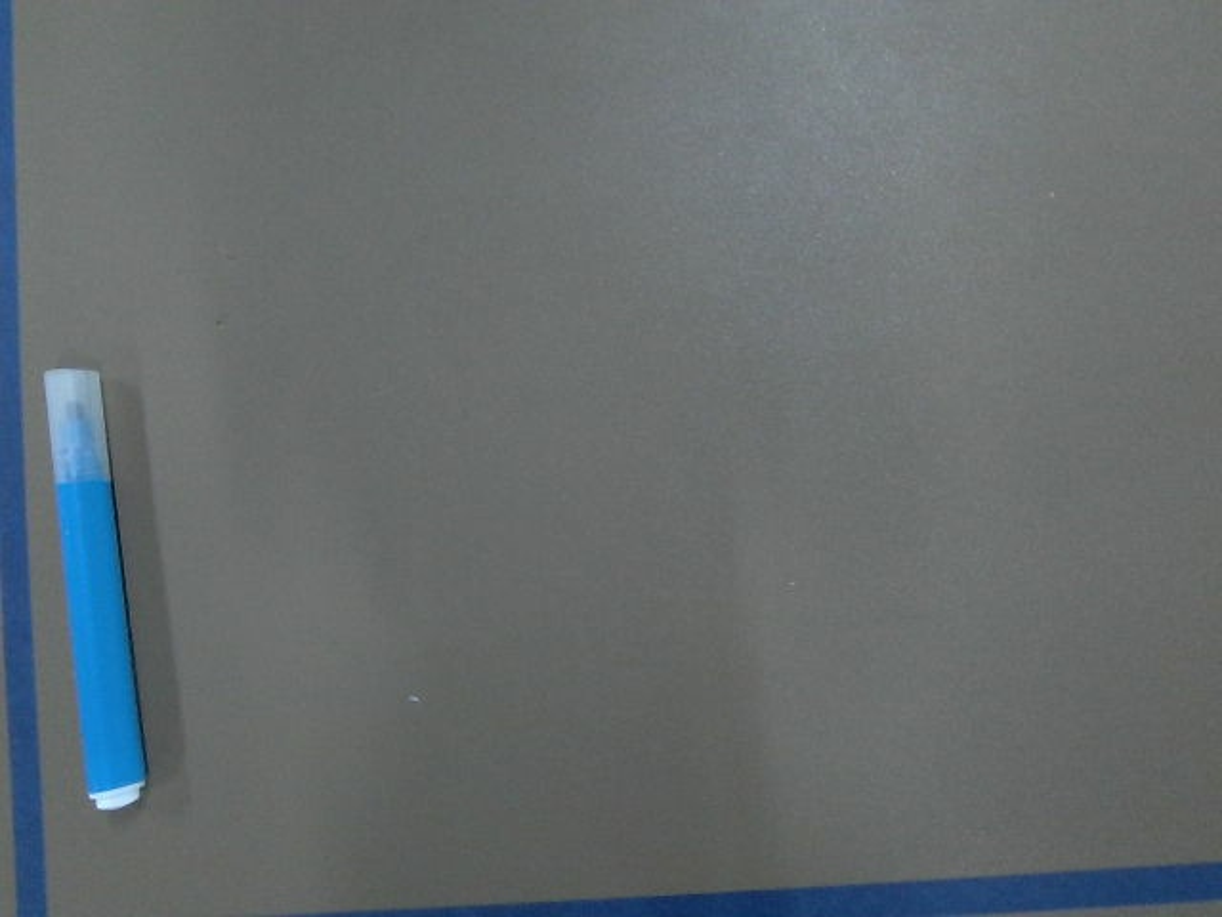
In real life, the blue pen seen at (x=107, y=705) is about 0.133 metres long.
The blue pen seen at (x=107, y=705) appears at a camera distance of 0.262 metres.
